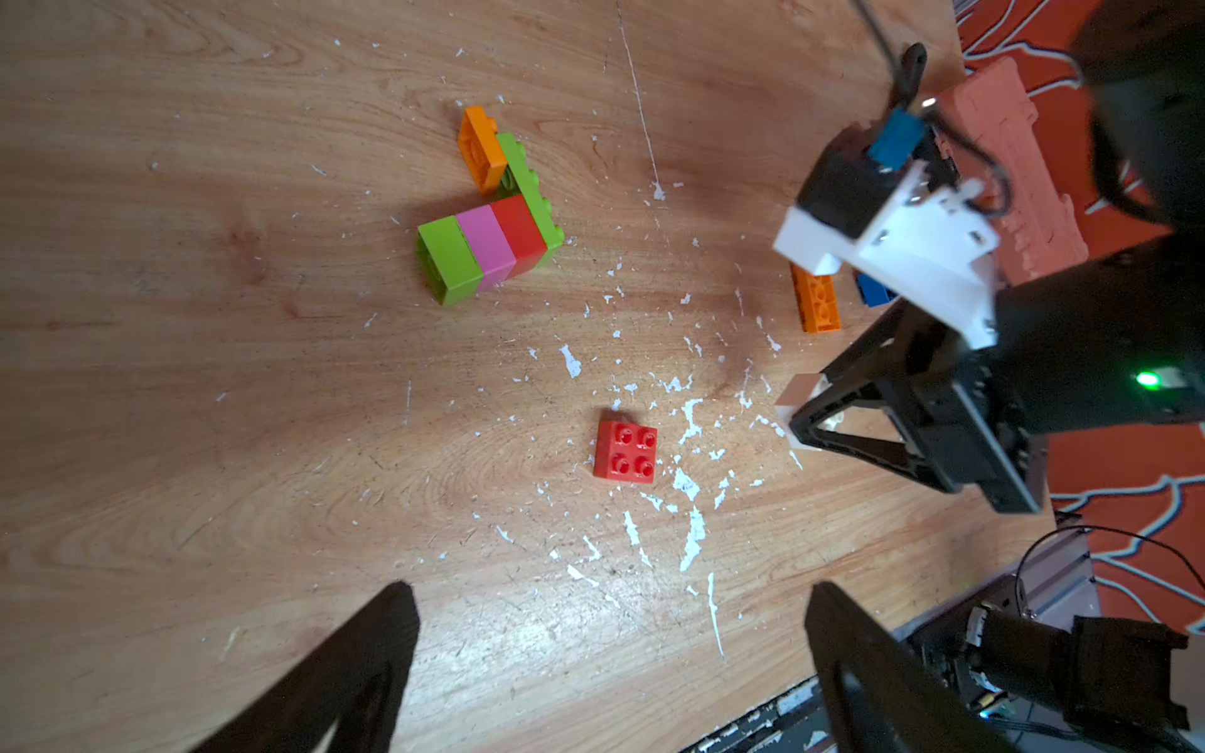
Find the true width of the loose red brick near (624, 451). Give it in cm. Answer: around 3.7cm
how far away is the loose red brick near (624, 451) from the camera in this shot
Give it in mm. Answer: around 249mm
